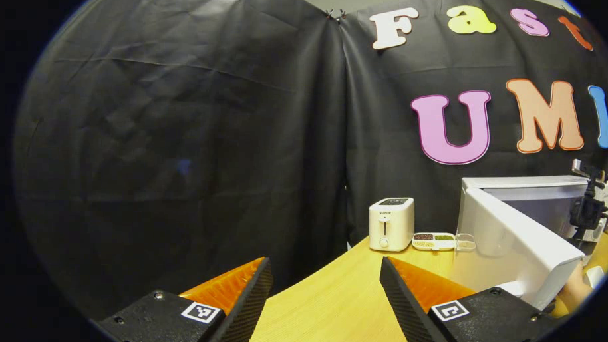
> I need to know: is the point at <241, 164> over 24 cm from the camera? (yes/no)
Yes.
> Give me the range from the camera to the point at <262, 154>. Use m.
0.592
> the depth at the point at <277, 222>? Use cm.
60.9
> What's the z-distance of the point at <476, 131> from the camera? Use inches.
21.2
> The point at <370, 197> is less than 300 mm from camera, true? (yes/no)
No.
